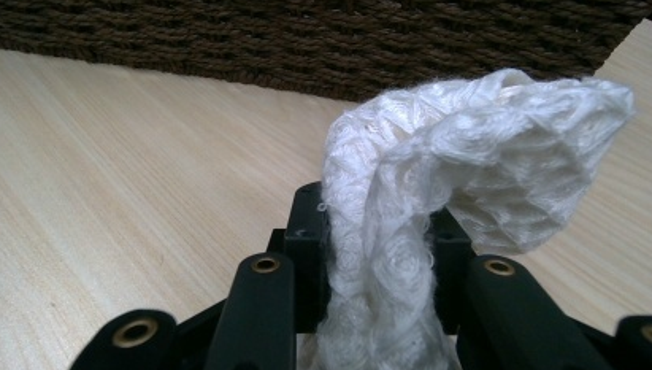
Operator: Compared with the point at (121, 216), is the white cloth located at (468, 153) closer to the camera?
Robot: Yes
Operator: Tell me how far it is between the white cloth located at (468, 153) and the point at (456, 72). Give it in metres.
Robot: Just about 0.143 metres.
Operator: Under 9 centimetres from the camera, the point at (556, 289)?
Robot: No
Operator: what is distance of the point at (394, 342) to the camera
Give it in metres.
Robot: Looks like 0.070 metres.
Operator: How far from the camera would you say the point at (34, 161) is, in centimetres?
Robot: 17.0 centimetres or so.
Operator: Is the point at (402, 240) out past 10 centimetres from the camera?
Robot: No
